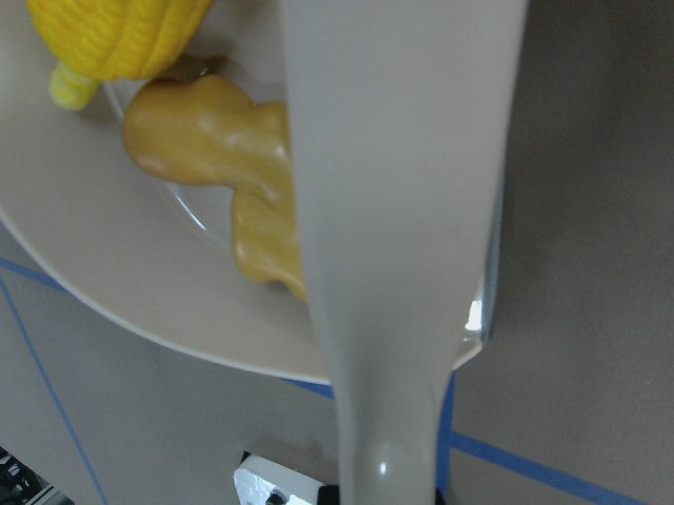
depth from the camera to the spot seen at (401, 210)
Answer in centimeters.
10.3
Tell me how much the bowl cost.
I can't tell the bowl's price from a photo.
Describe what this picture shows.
A long, smooth grey object fills the foreground, partly hiding a pale bowl with a ribbed yellow item and a lumpy orange-brown item in it, on a grey surface marked with blue lines.
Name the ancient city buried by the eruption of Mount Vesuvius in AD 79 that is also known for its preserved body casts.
Pompeii
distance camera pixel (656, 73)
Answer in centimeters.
11.8
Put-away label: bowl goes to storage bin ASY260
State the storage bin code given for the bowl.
The bowl goes to storage bin ASY260.
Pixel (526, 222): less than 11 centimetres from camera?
No.
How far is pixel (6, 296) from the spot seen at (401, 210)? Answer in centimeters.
44.6
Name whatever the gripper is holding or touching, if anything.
Apparently a smooth, grey, rounded object
